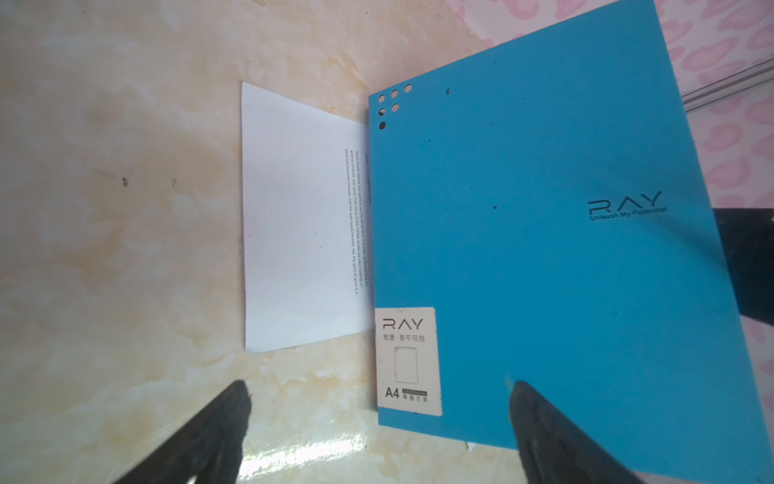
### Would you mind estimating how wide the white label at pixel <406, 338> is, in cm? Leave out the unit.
5.7

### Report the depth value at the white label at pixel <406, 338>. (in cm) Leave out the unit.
24.3

